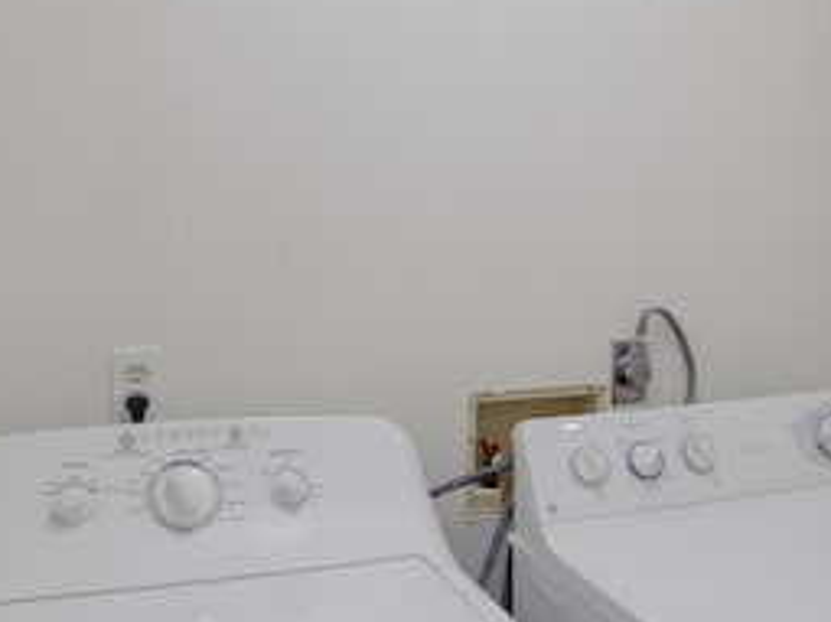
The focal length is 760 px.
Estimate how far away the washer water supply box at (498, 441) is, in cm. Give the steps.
Edges: (467, 517), (602, 385)
Physical span ≈ 34.8 cm
Span in pixels = √((602 − 467)² + (517 − 385)²) = 189 px
Depth = focal length × physical span / span in pixels = 760 × 34.8 / 189 = 139.9 cm
